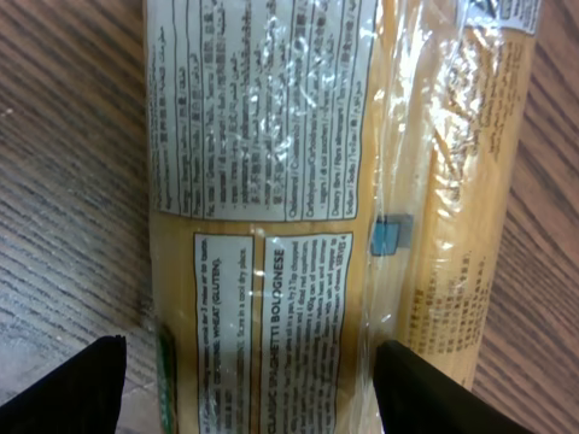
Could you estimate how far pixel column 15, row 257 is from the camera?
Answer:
Estimated at 93 millimeters.
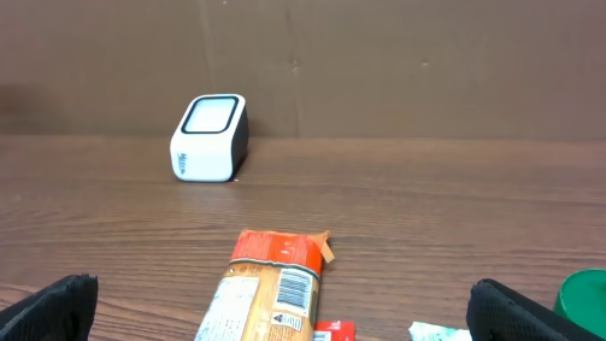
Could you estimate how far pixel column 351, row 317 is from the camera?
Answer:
Estimated at 319 millimeters.
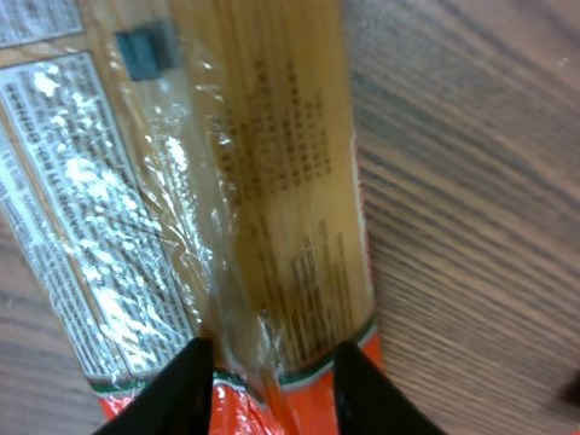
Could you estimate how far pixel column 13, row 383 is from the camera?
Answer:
Estimated at 137 millimeters.
